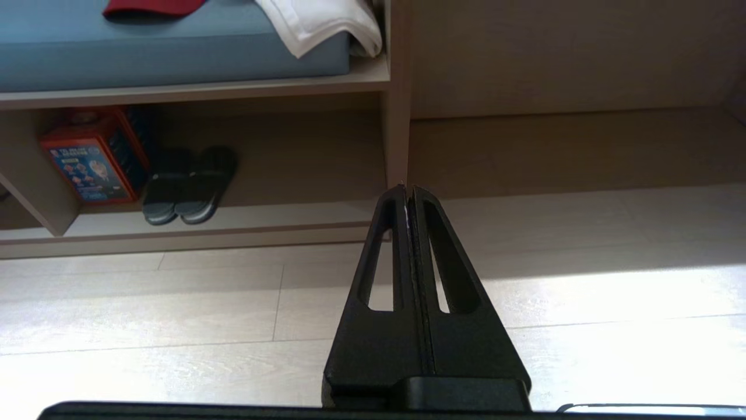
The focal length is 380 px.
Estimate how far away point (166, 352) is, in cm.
77.1
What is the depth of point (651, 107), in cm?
130.0
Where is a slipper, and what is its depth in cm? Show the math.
Pixel: (213, 171)
Endpoints: (189, 177), (223, 193)
Span in the image = √((223 − 189)² + (193 − 177)²) = 38 px
Real span ≈ 10.0 cm
Depth = focal length × real span ÷ span in the image = 380 × 10.0 ÷ 38 = 100.0 cm
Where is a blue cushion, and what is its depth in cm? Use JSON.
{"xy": [68, 50], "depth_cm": 61.6}
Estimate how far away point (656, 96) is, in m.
1.273
